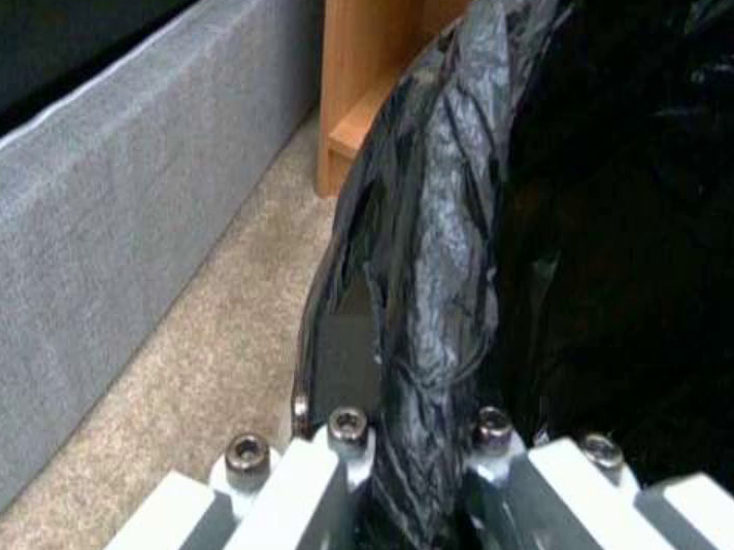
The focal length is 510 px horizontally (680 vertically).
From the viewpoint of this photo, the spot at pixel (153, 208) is 0.435 meters away.
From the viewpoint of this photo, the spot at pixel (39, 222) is 0.324 meters away.
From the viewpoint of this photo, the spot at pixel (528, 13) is 0.118 meters away.
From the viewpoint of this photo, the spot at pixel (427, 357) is 0.097 meters away.
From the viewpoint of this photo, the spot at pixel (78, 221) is 0.357 meters away.
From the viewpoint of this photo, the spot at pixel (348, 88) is 0.604 meters away.
